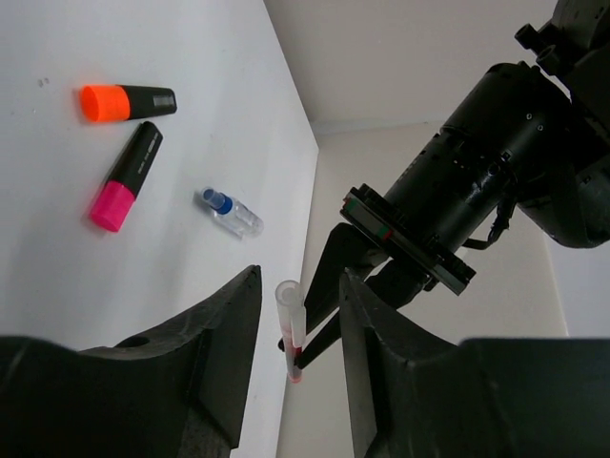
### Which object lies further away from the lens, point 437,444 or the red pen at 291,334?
The red pen at 291,334.

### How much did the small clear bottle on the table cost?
I can't tell what the bottle cost from this photo.

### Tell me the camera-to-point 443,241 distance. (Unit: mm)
215 mm.

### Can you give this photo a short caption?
A black robot arm holds a slim, pale object beside a white table with a few small items on it.

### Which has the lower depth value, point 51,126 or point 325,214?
Point 51,126.

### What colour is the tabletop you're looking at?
White or pale grey

